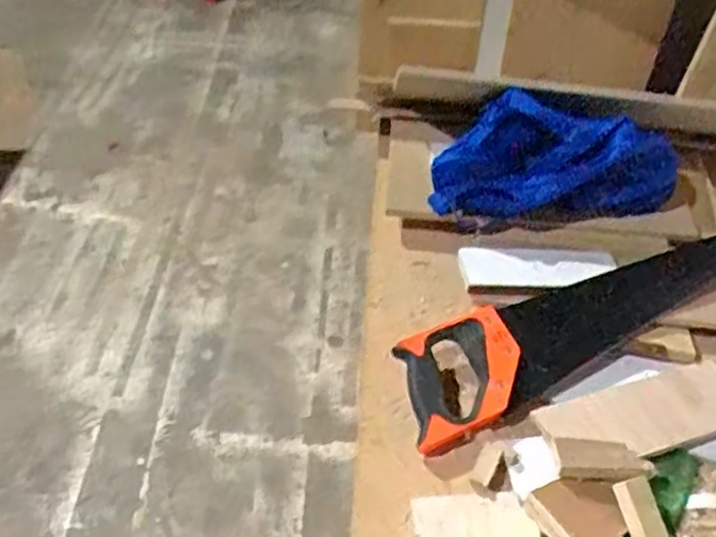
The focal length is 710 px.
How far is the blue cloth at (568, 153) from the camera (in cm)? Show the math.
Opposite edges: (430, 164), (678, 163)
Real span ~ 29.3 cm
Apparent span = sqrt((678 - 430)**2 + (164 - 163)**2) = 248 px
Distance from the camera = focal length * real span / apparent span = 710 * 29.3 / 248 = 83.9 cm
